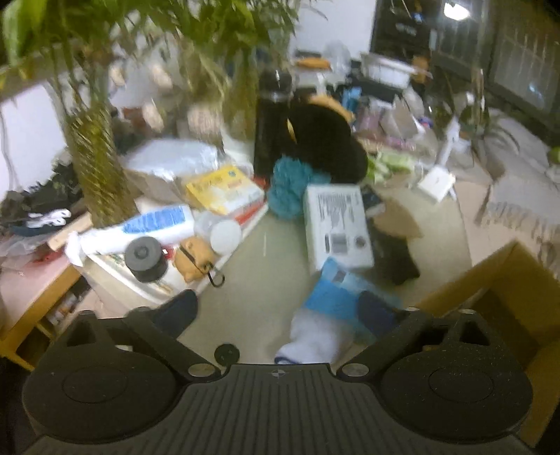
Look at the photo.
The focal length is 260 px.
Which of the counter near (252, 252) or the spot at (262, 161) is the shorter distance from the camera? The counter near (252, 252).
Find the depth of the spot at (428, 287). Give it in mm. 377 millimeters.
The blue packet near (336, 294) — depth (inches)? 12.1 inches.
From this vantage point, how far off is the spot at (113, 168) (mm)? 330 millimeters.
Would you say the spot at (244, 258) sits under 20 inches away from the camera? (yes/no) Yes.
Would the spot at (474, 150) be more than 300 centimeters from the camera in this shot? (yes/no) No.
